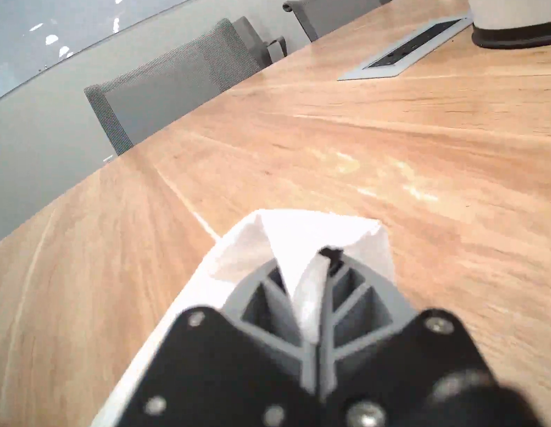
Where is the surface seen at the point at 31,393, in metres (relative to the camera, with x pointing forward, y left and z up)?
(0.214, 0.163, -0.122)

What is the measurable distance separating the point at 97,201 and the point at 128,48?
83.42 inches

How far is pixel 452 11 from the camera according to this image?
0.521 meters

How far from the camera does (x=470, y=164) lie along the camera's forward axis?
0.609 feet

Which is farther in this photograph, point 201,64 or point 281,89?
point 201,64

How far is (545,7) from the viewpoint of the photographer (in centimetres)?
23.6

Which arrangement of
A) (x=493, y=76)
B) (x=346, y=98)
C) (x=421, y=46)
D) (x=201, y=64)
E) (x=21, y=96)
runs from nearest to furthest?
(x=493, y=76)
(x=346, y=98)
(x=421, y=46)
(x=201, y=64)
(x=21, y=96)

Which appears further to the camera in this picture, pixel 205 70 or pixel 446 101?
pixel 205 70

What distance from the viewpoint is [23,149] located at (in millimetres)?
2111

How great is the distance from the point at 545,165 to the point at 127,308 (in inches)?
10.74

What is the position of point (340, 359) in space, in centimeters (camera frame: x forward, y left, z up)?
(7.1, -1.3, -3.0)

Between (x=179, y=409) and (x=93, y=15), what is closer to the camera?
(x=179, y=409)

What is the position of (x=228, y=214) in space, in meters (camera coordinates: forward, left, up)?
(0.284, 0.039, -0.001)

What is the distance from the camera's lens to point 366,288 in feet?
0.291

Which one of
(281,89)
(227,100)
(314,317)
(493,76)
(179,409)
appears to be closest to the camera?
(179,409)

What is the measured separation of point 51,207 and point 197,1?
2.194 m

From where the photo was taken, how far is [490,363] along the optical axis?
0.105 meters

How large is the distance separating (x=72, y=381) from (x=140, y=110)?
818 mm

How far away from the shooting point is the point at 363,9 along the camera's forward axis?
1115 millimetres

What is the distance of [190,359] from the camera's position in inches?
2.77

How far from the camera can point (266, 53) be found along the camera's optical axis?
93.74 inches

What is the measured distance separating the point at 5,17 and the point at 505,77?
2.699 metres

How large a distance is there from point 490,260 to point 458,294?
0.071ft
